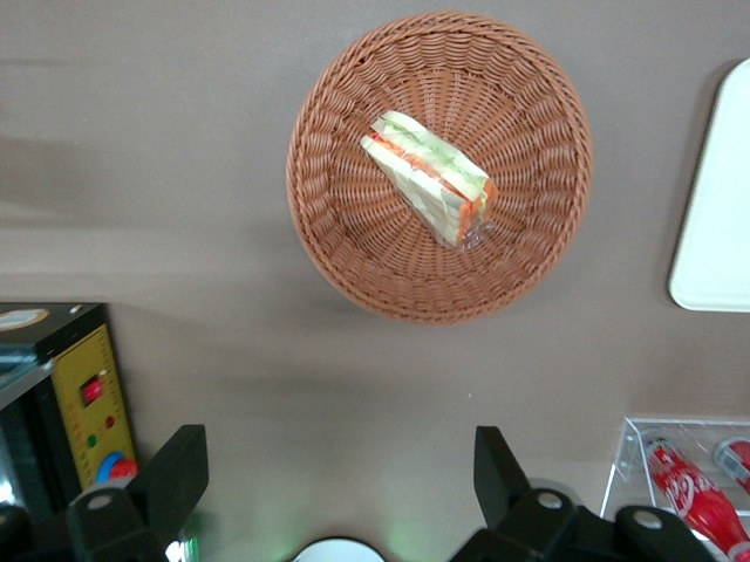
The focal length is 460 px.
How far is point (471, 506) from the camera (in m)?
0.632
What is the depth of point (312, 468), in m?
0.618
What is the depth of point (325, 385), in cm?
57.5
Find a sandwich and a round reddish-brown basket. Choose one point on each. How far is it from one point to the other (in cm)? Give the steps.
Sandwich: pixel (428, 176), depth ≈ 38.8 cm
Round reddish-brown basket: pixel (340, 258), depth ≈ 48.2 cm
Offset across the image ≈ 10.5 cm
Depth offset = 48.2 - 38.8 = 9.4 cm
Total distance = sqrt(offset across the image^2 + depth offset^2) = sqrt(10.5^2 + 9.4^2) = 14.1 cm
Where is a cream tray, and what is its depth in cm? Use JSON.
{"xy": [715, 211], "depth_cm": 49.1}
